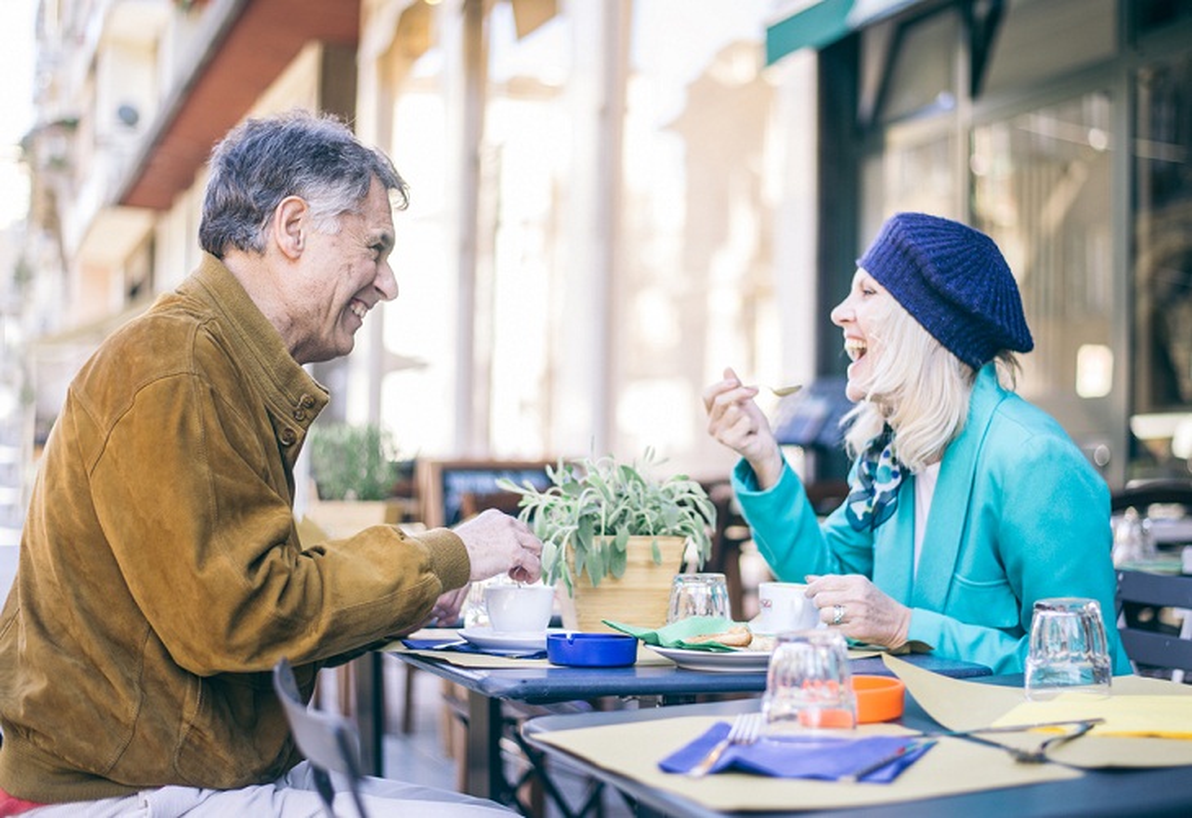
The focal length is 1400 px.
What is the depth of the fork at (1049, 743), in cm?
130.7
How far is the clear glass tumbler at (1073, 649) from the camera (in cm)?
161.3
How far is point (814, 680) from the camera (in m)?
1.372
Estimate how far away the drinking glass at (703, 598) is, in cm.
205.7
